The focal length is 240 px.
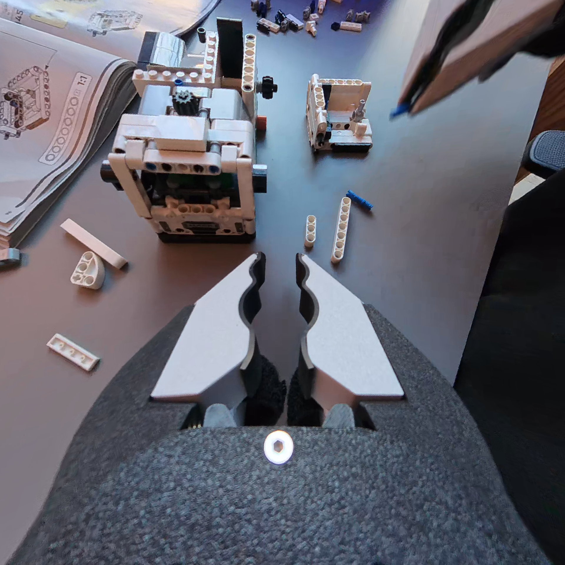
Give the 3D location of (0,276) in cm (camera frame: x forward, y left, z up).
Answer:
(15.9, 18.9, 0.4)

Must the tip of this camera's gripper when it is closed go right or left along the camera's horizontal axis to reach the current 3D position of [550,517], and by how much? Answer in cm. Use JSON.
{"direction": "right", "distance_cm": 12.0}

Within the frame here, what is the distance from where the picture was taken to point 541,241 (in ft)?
0.538

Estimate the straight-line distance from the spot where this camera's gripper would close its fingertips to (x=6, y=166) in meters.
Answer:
0.224

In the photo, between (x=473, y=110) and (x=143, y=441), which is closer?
(x=143, y=441)

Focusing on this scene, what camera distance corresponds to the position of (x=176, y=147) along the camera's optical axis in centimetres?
12.0

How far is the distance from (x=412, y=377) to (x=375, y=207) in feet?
0.528

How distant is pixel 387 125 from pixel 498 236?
14.2 cm

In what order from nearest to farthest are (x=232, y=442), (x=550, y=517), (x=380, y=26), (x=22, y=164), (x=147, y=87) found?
(x=232, y=442)
(x=550, y=517)
(x=147, y=87)
(x=22, y=164)
(x=380, y=26)

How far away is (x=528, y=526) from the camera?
0.366 feet

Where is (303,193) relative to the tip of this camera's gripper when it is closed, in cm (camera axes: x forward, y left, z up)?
(4.4, -1.8, 5.9)

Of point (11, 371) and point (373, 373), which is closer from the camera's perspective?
point (373, 373)

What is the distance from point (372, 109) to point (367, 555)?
30.1cm

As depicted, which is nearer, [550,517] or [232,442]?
[232,442]

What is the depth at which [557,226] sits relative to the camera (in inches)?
6.26

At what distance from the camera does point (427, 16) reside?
0.132m

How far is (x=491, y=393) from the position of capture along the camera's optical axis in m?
0.142

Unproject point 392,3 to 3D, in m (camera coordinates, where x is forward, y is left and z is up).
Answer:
(0.300, -0.139, 0.352)

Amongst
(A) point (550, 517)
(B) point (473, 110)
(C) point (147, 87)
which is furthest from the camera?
(B) point (473, 110)

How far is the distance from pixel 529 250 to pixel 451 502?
0.202 m

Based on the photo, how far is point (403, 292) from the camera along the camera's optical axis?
17.3 cm

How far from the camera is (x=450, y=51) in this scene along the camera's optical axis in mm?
126

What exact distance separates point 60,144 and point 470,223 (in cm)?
33.9

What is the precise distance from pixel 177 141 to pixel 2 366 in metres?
0.169

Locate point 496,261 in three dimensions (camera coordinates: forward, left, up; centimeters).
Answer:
(18.8, -17.0, 1.7)

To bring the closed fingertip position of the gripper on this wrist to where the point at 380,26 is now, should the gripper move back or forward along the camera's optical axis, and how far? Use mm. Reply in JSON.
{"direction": "forward", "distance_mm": 129}

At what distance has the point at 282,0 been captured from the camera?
287 mm
